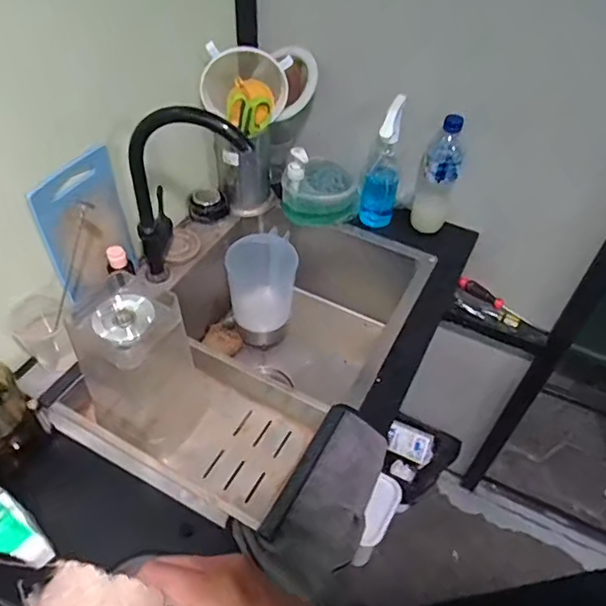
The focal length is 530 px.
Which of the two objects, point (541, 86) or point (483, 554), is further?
point (483, 554)

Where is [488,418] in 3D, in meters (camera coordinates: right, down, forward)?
(0.518, 0.323, 1.464)

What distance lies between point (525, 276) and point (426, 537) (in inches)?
36.89

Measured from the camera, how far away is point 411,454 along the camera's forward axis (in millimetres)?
1466

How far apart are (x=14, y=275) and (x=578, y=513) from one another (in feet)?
5.761

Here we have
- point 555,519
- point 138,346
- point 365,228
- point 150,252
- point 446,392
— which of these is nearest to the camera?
point 138,346

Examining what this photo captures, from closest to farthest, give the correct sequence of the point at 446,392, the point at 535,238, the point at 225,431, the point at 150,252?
the point at 225,431 < the point at 150,252 < the point at 535,238 < the point at 446,392

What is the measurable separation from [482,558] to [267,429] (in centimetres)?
127.0

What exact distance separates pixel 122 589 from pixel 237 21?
2.972 feet

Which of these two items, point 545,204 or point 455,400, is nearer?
point 545,204

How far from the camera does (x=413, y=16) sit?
838mm

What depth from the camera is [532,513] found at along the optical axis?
5.430 ft

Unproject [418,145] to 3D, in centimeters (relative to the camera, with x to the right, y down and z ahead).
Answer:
(20.4, -27.9, 93.1)

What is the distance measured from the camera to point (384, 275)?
3.409ft

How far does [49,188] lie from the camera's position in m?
0.703

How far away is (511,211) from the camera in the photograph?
46.53 inches

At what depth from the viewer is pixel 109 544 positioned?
0.680 m

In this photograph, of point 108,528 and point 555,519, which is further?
point 555,519

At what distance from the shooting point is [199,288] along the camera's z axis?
1061 mm

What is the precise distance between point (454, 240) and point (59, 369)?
739 millimetres

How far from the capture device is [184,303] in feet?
3.518

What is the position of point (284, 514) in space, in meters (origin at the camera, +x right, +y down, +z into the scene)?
(-0.022, 0.257, 0.640)

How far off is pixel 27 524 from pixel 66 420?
16.1cm
